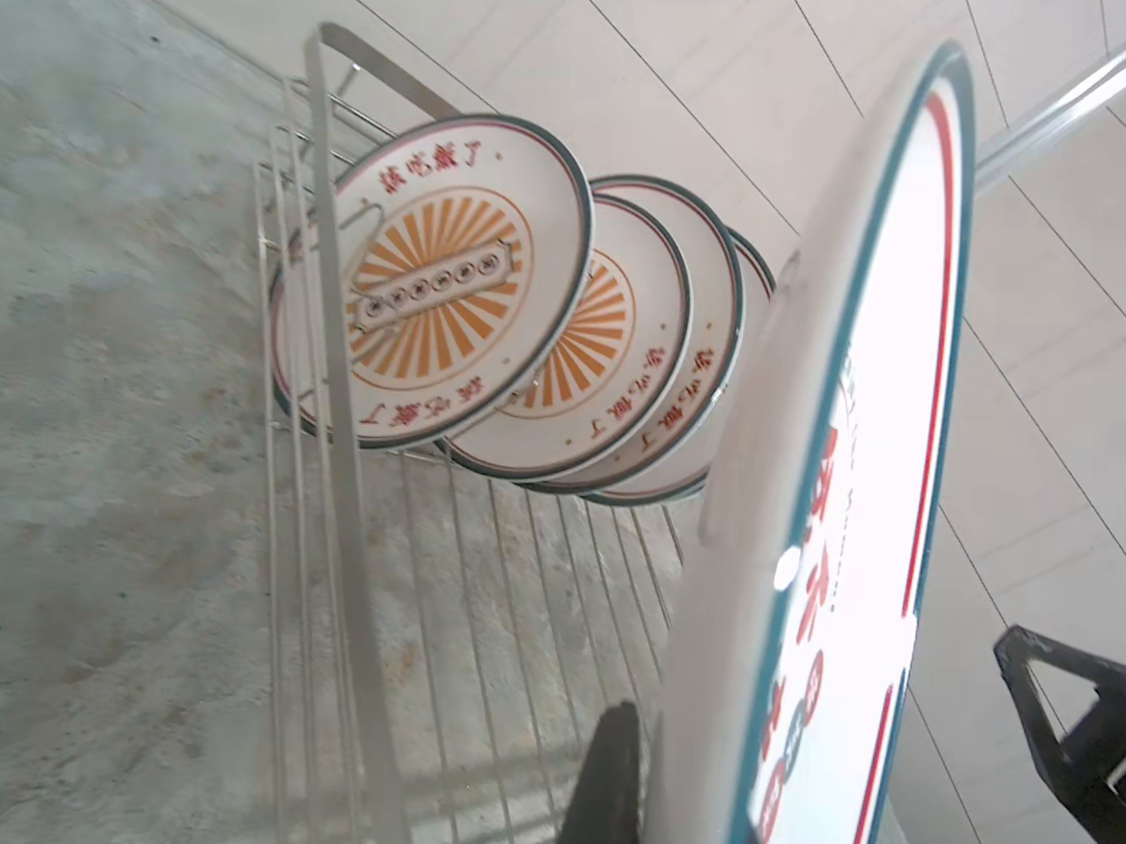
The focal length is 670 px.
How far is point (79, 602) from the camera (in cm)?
23.8
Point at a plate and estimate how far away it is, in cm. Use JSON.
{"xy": [617, 356], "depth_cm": 39.4}
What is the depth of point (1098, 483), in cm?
70.0
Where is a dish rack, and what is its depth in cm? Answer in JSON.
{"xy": [469, 602], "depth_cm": 37.7}
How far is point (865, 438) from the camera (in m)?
0.183
